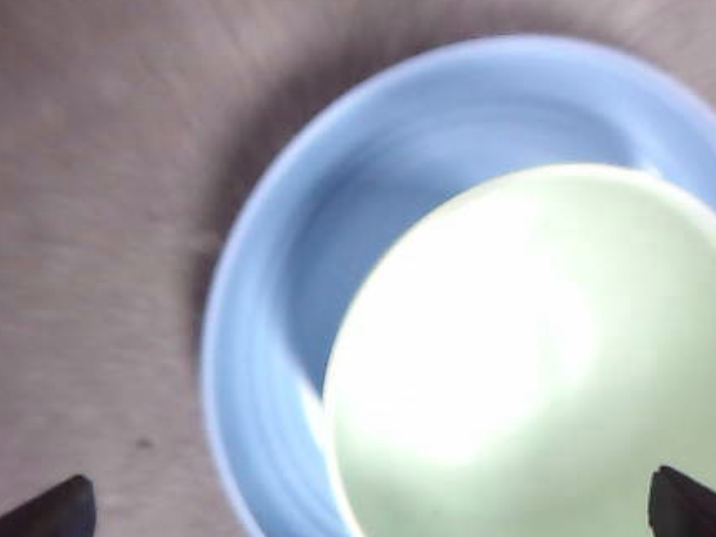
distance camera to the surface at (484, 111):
246 mm
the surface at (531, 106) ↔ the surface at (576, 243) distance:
47 mm
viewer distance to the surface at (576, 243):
249 mm
